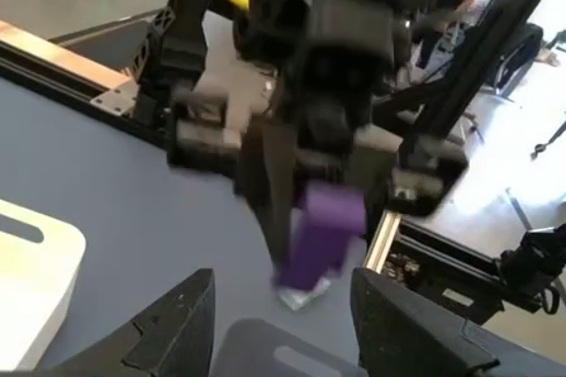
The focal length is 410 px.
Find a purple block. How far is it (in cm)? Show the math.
Location: (333, 219)
Opposite edges: (295, 230), (347, 248)
Apparent span = sqrt((347 - 295)^2 + (248 - 230)^2) = 55 px
Physical span: about 2.6 cm
Distance = focal length * physical span / apparent span = 410 * 2.6 / 55 = 19.4 cm
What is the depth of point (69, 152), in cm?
52.0
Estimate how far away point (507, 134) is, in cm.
433.2
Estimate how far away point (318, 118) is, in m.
0.23
